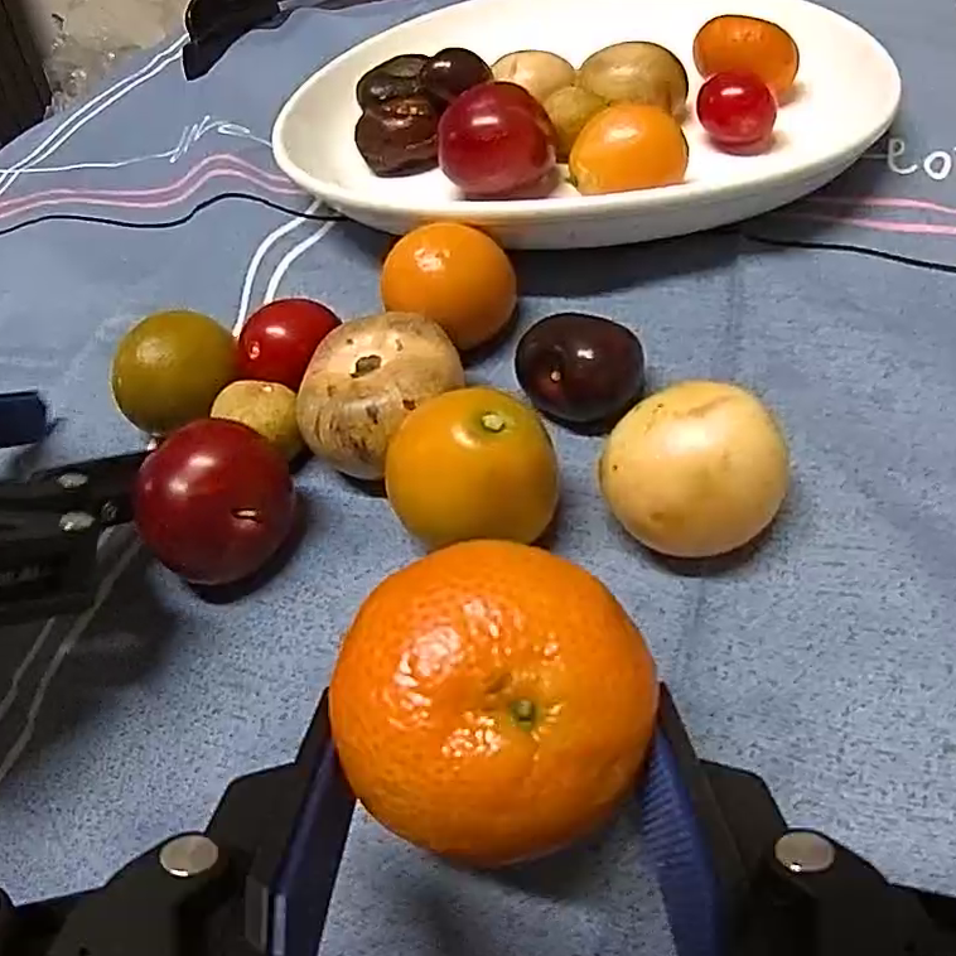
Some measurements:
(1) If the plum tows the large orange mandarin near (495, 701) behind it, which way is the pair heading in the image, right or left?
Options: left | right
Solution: left
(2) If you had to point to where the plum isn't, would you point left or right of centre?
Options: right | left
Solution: right
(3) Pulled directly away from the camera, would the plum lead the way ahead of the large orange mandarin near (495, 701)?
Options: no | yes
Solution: yes
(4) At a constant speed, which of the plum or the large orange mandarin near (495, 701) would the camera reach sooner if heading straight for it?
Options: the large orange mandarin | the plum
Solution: the large orange mandarin
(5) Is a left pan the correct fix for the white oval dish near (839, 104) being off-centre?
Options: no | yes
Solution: no
